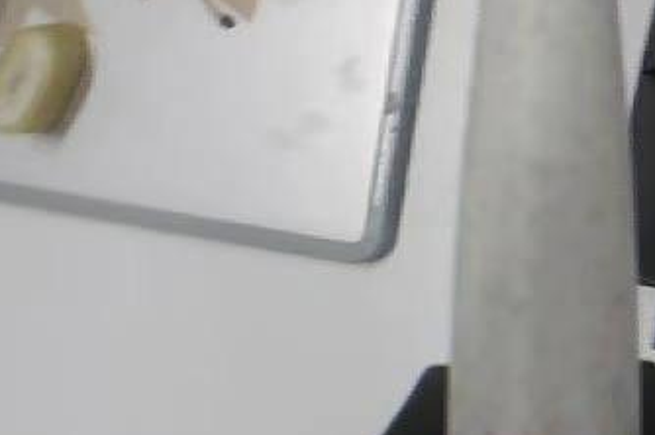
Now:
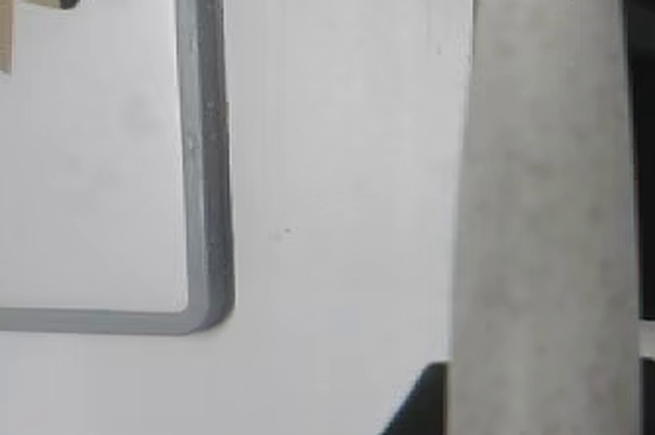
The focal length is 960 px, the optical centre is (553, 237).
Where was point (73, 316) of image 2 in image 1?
[264, 232]
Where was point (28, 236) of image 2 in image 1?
[240, 159]
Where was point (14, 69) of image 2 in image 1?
[255, 20]
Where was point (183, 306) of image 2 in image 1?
[358, 238]
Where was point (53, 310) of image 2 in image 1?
[248, 224]
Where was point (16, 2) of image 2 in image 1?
out of view
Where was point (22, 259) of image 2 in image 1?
[231, 178]
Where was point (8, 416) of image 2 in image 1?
[190, 309]
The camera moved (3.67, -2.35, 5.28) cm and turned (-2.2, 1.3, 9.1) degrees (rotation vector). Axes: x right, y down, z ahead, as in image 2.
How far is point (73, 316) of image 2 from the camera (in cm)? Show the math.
In image 1: (264, 232)
Lens distortion: small
With the camera's turn undone = (264, 232) rotated by (2.2, -1.3, -9.1) degrees = (240, 243)
Disparity in x = 240 − 73 = 167 px
Pixels from centre = 240 − 553 = -313 px
Depth = (focal length × move right − pixels from centre × move ahead) / disparity = (960 × 3.67 − (-313) × 5.28) / 167 = (3523.2 − (-1652.64)) / 167 = 5175.84 / 167 = 31.0 cm
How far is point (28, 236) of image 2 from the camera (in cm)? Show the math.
In image 1: (240, 159)
Lens distortion: small
With the camera's turn undone = (240, 159) rotated by (2.2, -1.3, -9.1) degrees = (203, 174)
Disparity in x = 203 − 28 = 175 px
Pixels from centre = 203 − 553 = -350 px
Depth = (focal length × move right − pixels from centre × move ahead) / disparity = (960 × 3.67 − (-350) × 5.28) / 175 = (3523.2 − (-1848)) / 175 = 5371.2 / 175 = 30.7 cm
